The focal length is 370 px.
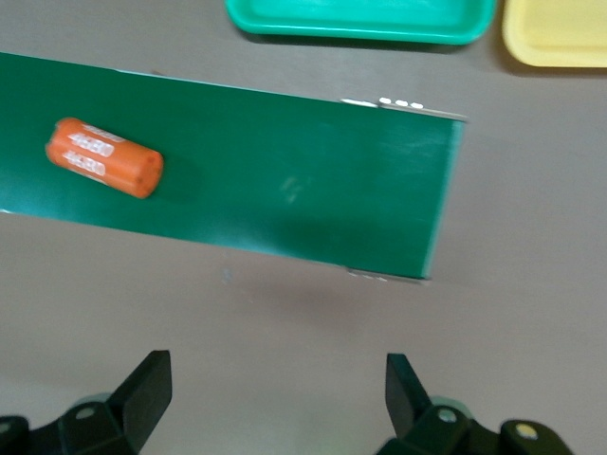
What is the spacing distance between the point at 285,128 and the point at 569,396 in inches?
18.57

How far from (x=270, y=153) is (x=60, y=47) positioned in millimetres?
268

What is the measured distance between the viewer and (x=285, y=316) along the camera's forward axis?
0.447m

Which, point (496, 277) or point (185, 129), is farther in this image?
point (496, 277)

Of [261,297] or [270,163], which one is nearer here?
[270,163]

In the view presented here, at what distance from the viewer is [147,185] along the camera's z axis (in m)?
0.334

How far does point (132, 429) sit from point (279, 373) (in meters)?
0.371

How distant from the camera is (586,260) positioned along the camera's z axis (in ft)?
1.343

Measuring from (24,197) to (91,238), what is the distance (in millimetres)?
94

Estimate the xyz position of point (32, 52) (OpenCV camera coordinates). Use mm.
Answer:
(-294, -190, 392)

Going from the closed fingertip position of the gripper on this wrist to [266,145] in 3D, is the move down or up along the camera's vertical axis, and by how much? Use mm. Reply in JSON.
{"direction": "up", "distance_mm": 136}

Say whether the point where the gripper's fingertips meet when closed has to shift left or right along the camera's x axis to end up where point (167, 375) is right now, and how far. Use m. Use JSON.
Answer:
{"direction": "left", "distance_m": 0.045}

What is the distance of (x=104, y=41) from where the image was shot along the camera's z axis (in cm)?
38.5

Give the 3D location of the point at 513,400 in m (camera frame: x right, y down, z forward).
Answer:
(0.260, 0.215, 0.456)

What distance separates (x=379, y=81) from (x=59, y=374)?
1.794 feet

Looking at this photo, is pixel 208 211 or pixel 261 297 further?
pixel 261 297

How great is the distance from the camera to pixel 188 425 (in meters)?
0.495

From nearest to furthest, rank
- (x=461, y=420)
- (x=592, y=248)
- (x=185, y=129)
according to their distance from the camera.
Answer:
(x=461, y=420)
(x=185, y=129)
(x=592, y=248)

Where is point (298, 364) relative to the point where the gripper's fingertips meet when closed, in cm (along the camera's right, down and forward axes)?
(0.1, 11.1, 29.8)

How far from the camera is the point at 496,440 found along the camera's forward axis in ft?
0.326

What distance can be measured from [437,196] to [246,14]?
0.256 m

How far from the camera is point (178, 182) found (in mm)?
345

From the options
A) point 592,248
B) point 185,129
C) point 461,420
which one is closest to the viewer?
point 461,420

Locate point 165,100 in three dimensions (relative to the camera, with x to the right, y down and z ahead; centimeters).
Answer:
(-12.7, -11.6, 33.0)

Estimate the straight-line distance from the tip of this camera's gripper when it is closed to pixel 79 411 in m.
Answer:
0.081

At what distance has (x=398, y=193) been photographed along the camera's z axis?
0.339 m

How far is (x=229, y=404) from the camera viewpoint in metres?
0.483
